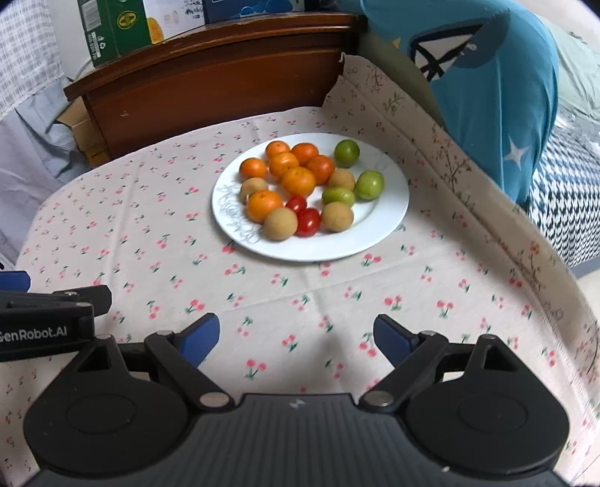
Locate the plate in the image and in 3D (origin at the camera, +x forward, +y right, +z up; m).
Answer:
(375, 232), at (0.239, 0.070, 0.018)

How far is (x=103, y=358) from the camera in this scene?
7.1cm

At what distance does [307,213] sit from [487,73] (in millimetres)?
199

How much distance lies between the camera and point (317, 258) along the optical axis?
0.742 ft

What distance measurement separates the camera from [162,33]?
0.296 meters

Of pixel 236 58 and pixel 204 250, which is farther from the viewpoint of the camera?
pixel 236 58

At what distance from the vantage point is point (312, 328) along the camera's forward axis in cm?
20.2

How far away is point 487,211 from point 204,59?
417 mm

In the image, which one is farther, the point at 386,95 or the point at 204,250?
the point at 386,95

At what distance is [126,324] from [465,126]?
342 mm

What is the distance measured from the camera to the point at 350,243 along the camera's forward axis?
23.5 cm

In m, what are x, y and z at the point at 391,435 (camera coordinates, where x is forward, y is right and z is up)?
(0.044, 0.019, -0.036)

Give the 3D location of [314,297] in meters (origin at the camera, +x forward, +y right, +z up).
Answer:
(0.218, 0.014, -0.035)

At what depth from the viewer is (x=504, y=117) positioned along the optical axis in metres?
0.147

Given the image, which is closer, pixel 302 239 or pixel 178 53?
pixel 302 239

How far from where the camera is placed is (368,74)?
0.309m

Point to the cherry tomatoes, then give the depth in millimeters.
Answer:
[308,222], 241 millimeters

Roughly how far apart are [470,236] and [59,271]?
0.466 meters

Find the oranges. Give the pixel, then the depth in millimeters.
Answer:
(298,182), 264 millimeters

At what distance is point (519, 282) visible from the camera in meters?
0.189

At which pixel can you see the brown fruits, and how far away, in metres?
(280, 224), 0.229 metres
